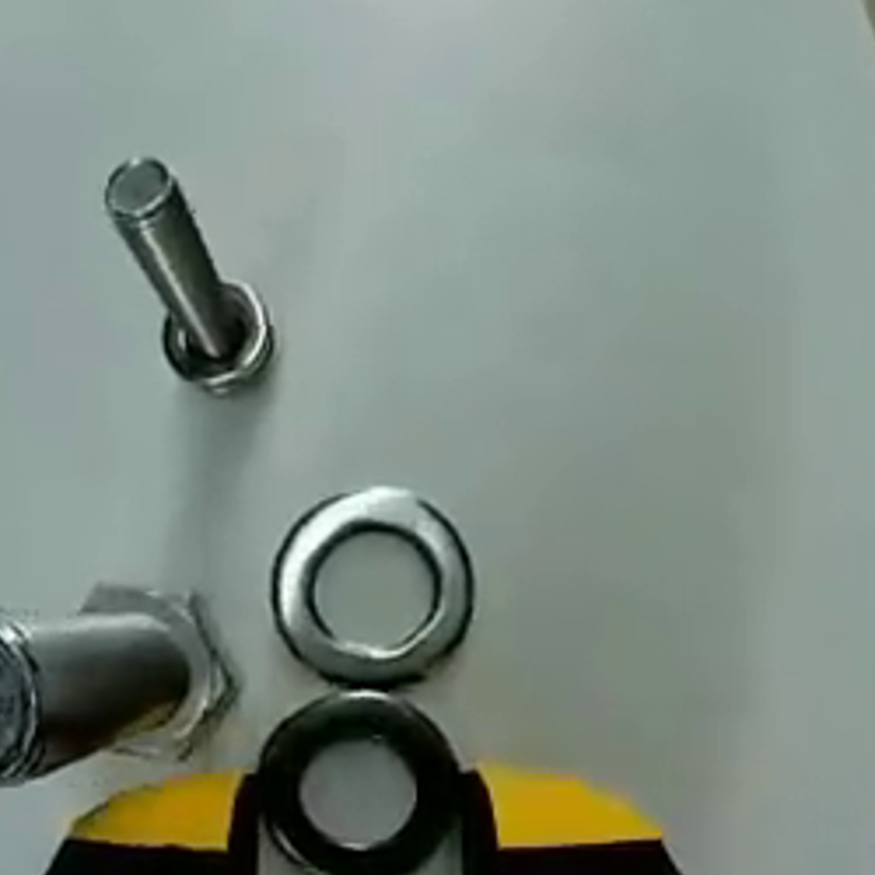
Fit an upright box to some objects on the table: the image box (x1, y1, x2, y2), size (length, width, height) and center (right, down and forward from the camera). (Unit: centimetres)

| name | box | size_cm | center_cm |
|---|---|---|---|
| large silver bolt | [105, 158, 273, 392] | [1.9, 1.4, 6.2] | [-3.6, -2.1, 11.1] |

